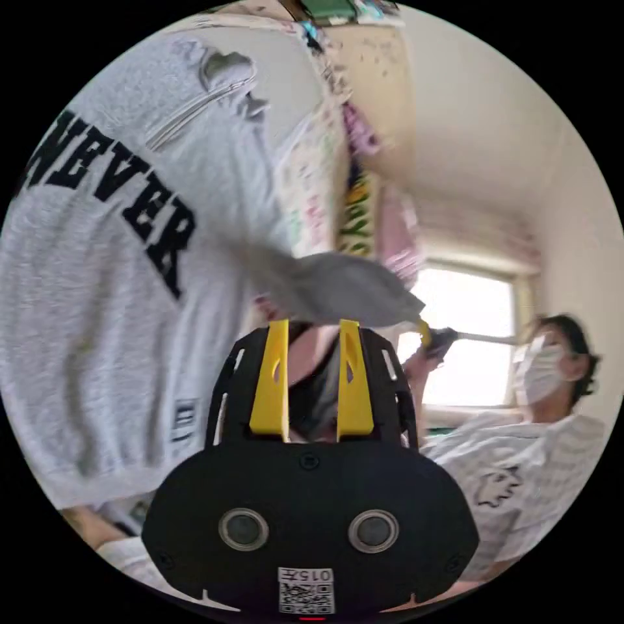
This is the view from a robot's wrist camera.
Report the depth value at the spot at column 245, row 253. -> Approximately 0.365 metres.
